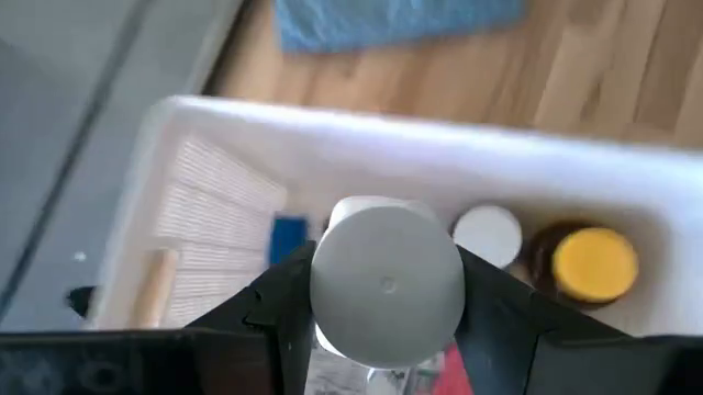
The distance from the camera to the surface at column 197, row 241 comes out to 12 in.
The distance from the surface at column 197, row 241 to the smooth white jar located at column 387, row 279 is 10 in.
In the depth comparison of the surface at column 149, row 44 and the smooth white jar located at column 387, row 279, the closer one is the smooth white jar located at column 387, row 279.
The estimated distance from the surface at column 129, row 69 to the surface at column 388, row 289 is 78 in.
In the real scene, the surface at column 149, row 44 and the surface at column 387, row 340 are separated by 78 in, point to point.
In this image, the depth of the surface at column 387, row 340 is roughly 4 in.
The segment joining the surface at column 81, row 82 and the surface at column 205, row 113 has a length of 76 in.
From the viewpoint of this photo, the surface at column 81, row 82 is 67 in away.
